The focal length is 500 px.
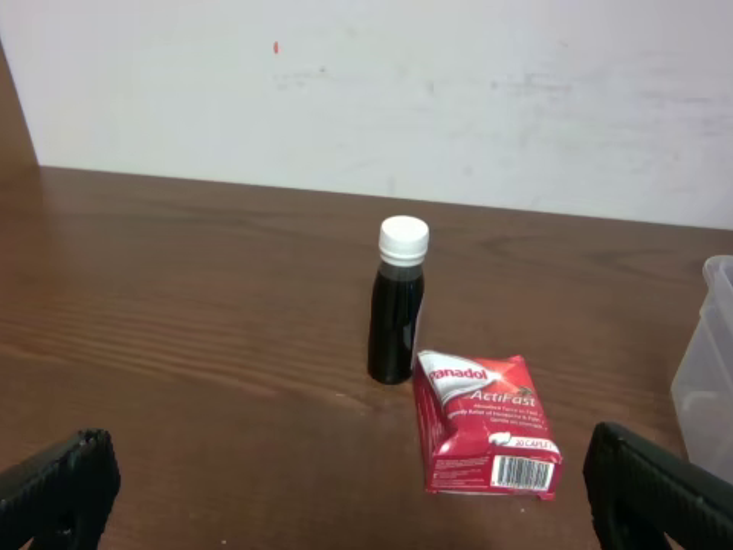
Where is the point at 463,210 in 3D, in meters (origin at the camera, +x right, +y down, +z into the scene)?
(0.116, -0.078, 0.605)

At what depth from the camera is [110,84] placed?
597 millimetres

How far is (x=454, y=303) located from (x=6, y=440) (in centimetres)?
33.9

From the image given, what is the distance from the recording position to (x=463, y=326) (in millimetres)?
410

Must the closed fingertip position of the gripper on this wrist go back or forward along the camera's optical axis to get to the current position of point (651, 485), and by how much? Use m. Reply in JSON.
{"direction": "back", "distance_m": 0.023}

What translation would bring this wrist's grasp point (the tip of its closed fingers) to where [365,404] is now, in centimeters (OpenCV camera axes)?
(0.5, 5.2, 23.6)

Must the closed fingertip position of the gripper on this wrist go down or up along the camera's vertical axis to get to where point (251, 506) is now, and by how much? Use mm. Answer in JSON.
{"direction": "down", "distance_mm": 90}

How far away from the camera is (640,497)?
0.239 ft

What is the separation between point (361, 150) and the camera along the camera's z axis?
0.594 m

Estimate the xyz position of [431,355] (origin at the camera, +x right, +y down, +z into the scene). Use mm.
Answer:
(42, 52, 325)

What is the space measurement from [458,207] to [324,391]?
0.349 meters

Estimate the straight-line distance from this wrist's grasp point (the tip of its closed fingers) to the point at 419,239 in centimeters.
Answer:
21.5

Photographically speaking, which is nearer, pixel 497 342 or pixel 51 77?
pixel 497 342

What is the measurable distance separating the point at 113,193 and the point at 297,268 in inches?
11.98

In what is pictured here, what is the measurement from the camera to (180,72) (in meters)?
0.577

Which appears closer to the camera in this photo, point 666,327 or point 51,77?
point 666,327

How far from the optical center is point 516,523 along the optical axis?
0.866 feet

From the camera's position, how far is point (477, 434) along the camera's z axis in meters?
0.265

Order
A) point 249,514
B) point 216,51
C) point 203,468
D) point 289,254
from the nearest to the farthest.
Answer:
point 249,514 → point 203,468 → point 289,254 → point 216,51

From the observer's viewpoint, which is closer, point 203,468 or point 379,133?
point 203,468

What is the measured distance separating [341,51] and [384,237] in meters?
0.325

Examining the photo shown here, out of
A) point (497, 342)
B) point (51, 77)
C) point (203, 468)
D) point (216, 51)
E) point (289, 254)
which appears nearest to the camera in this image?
point (203, 468)

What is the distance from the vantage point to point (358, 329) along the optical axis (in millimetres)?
398

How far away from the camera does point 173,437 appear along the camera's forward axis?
0.297m

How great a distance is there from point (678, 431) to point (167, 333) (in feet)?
1.193

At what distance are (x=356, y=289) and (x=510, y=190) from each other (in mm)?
257

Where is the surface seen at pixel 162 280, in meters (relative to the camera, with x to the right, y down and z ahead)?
(-0.187, 0.005, 0.444)
